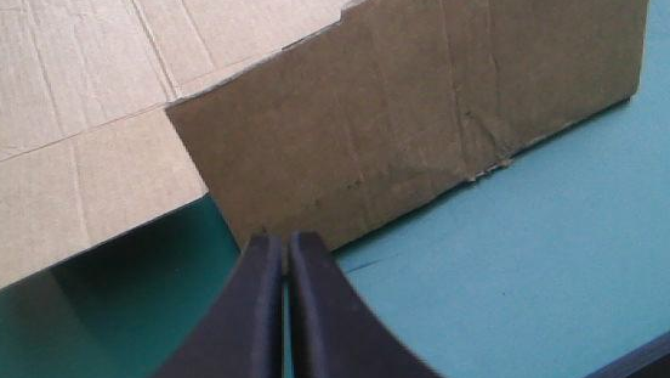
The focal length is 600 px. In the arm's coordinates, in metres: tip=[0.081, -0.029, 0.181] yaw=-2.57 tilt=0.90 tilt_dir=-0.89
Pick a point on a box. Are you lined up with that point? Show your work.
Box: at (294, 68)
Where the gripper would land if lowered straight down: (328, 365)
Gap right in the image ≈ 0.001 m
Gap up in the image ≈ 0.072 m
Image right, in the arm's axes = (cos(yaw), sin(yaw)) = (cos(-2.57), sin(-2.57)) = (-0.841, -0.541)
Image up, in the arm's axes = (-sin(yaw), cos(yaw)) = (0.541, -0.841)
Move = gap right · image right + gap up · image up = 0.001 · (-0.841, -0.541) + 0.072 · (0.541, -0.841) = (0.038, -0.061) m
Goal = tip + move = (0.081, -0.029) + (0.038, -0.061) = (0.119, -0.090) m
Distance to move = √(0.038² + (-0.061)²) = 0.072 m
Lined up (within 0.02 m)? 0.072 ≥ 0.02, so no
